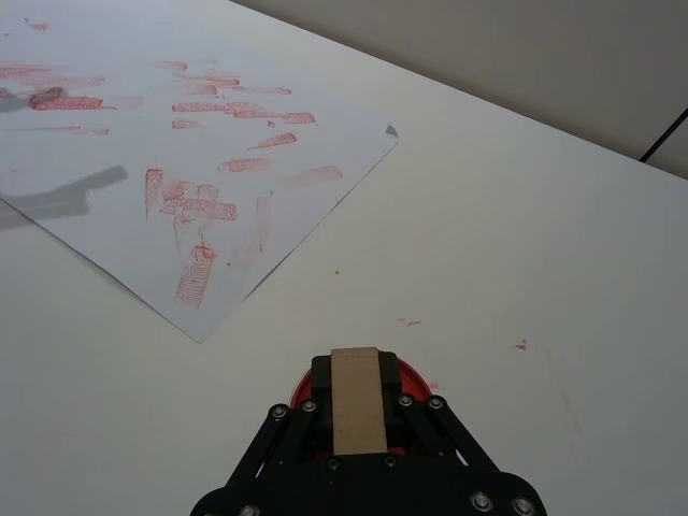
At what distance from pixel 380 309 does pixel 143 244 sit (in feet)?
0.422

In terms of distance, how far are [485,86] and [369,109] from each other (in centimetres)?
11.0

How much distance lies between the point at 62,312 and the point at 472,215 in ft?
0.777

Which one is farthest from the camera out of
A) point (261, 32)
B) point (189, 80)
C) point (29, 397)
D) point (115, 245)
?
point (261, 32)

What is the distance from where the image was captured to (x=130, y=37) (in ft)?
1.072

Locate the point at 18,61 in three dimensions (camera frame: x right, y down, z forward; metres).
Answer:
(-0.222, -0.135, 0.288)

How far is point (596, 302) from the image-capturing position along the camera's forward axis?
9.85 inches

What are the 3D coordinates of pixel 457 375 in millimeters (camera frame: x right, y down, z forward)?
(56, 57, 206)

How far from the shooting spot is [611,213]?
0.984 ft

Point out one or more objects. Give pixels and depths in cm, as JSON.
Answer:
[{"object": "stamp", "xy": [357, 399], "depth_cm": 14.3}]

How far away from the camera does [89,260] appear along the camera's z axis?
8.32 inches

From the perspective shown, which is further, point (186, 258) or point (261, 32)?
point (261, 32)

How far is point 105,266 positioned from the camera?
0.688 ft

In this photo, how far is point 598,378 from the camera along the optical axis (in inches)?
8.60

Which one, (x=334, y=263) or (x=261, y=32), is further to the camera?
(x=261, y=32)

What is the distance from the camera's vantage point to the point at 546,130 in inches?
13.48

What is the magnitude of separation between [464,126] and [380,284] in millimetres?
171

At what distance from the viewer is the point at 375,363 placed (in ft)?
0.499
